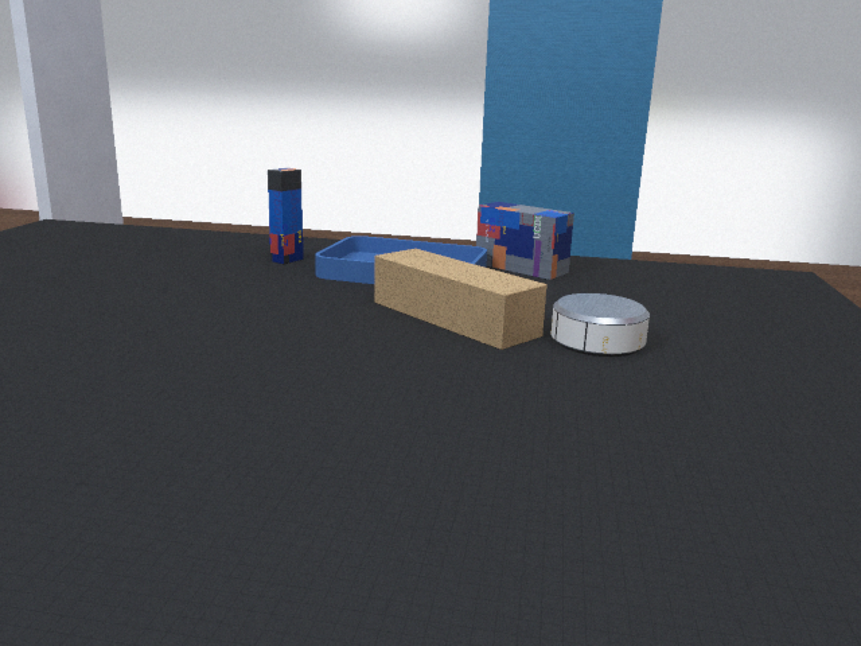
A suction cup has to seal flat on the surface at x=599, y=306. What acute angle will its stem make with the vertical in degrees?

around 0°

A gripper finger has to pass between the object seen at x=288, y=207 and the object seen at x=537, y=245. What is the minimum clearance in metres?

around 0.219 m

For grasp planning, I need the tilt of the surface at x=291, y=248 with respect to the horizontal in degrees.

around 90°

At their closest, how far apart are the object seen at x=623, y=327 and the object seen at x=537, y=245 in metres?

around 0.169 m

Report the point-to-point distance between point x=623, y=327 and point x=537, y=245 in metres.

around 0.269 m

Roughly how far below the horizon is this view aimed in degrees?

around 19°

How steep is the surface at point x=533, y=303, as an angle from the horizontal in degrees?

around 90°

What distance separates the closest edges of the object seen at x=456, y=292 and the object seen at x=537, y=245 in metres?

around 0.158 m

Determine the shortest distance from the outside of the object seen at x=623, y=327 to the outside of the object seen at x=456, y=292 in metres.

around 0.008 m

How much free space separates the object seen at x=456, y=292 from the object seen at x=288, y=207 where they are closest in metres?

around 0.192 m

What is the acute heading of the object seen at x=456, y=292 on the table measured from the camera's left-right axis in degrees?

around 47°

